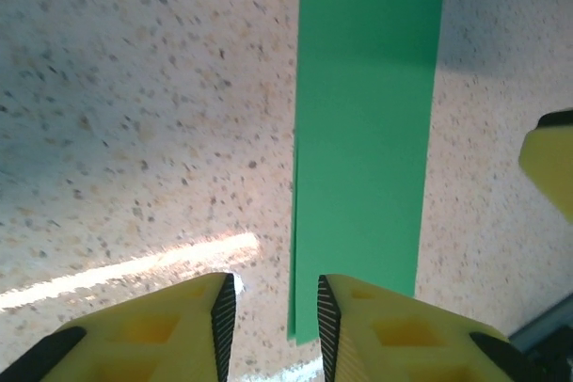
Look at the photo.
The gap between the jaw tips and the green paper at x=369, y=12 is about 5.8 inches.
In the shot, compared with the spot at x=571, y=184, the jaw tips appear lower.
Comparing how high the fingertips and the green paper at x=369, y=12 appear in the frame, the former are lower.
